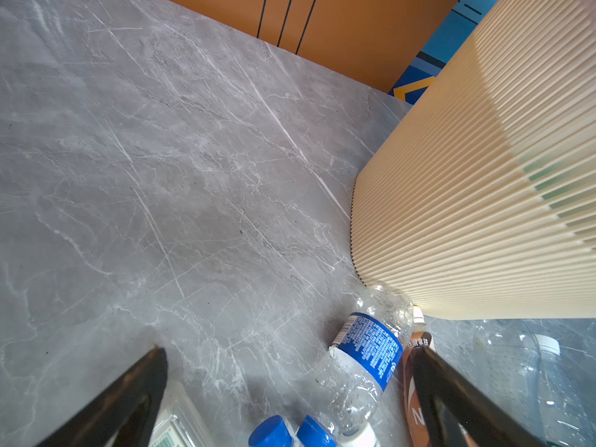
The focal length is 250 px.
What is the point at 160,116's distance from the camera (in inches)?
11.85

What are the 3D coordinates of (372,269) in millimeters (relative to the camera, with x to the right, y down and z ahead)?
(86, 49, 295)

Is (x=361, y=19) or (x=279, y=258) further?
(x=361, y=19)

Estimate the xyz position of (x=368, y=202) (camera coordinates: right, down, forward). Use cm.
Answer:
(8.6, -2.5, 31.3)

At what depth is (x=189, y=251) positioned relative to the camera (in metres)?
0.256

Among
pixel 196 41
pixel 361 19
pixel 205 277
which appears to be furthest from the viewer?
pixel 361 19

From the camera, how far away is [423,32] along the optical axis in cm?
41.9

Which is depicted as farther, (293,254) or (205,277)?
(293,254)

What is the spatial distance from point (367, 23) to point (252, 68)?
0.663 ft

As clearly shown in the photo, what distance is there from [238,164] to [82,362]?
0.233 meters

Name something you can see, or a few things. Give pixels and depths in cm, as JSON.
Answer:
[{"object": "blue-labelled bottle", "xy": [368, 348], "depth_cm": 23.2}]

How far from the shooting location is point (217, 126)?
0.326m

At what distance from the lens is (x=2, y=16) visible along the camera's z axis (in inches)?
10.85

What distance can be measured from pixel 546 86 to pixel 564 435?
1.112ft

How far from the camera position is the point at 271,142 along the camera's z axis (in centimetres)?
34.8

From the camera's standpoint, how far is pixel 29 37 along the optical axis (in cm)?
27.9

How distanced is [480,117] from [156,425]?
0.927ft

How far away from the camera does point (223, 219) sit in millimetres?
282
